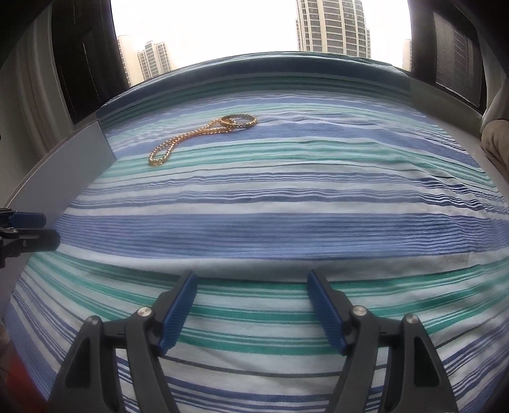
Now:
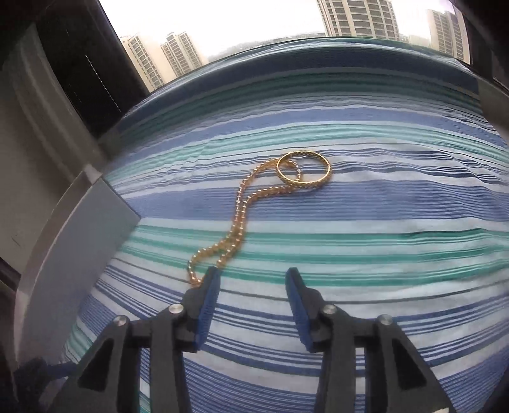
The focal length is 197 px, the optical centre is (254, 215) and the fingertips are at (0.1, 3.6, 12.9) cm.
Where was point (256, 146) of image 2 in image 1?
[209, 116]
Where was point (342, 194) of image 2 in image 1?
[261, 129]
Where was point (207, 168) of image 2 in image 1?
[173, 129]
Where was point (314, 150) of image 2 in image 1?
[248, 115]
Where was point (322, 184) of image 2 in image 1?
[248, 126]
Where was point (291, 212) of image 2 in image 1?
[225, 137]
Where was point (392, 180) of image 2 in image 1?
[299, 123]
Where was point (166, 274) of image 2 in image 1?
[135, 178]
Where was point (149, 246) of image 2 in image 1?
[122, 169]
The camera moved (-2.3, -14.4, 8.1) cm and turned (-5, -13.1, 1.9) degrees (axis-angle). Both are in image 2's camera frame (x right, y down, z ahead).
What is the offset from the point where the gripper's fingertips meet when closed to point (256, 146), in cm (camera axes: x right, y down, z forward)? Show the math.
Match in image 1: (209, 116)
Lens distortion: too large to triangulate
Depth by eye: about 31.2 cm
Right of the camera: about 0.3 cm
Down from the camera: about -11.6 cm
From the fingertips = (right, down, depth) - fingertips = (0.3, -11.6, 31.2) - (0.1, 3.6, 12.9) = (0.2, -15.2, 18.3) cm
Is that point where the fingertips would close? no
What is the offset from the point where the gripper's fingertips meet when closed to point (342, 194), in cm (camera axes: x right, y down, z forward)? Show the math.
Match in image 1: (261, 129)
Lens distortion: too large to triangulate
Depth by eye: about 19.2 cm
Right of the camera: about 9.3 cm
Down from the camera: about -2.3 cm
From the fingertips = (right, down, depth) - fingertips = (9.3, -2.3, 19.2) - (0.1, 3.6, 12.9) = (9.2, -5.9, 6.3) cm
Is that point where the fingertips would close? no
